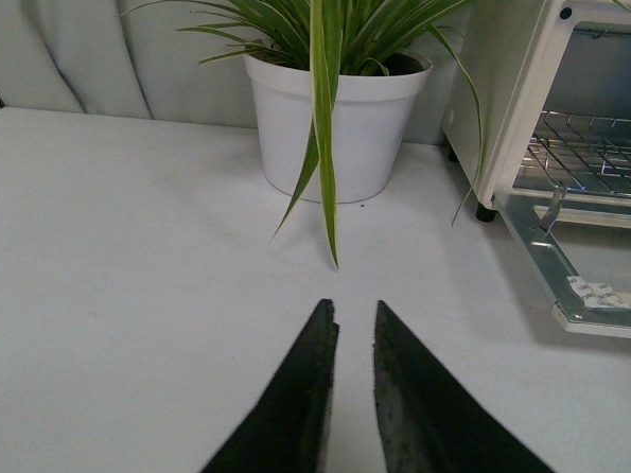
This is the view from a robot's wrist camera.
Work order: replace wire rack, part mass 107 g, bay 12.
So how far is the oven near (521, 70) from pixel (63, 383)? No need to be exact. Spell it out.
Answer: thirty-eight centimetres
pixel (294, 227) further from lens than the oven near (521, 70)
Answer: yes
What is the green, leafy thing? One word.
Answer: plant
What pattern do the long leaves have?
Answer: lengthwise pale and green stripes
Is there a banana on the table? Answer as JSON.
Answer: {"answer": "no"}
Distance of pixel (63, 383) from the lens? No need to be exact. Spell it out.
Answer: twenty-four centimetres
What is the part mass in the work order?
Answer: The part mass is 107 g.
